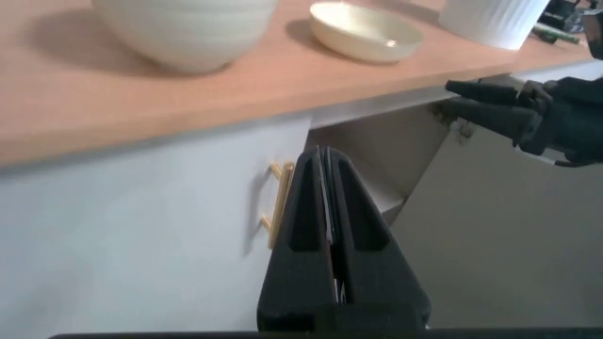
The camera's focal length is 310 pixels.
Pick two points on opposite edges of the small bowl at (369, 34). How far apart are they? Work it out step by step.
Actual size ~ 12.7 cm
Edge pixels: (311, 21), (418, 46)
Size in the image = sqrt((418 - 311)**2 + (46 - 21)**2) = 110 px
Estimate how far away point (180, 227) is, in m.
0.314
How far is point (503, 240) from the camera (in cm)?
59.7
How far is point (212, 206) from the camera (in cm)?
32.2
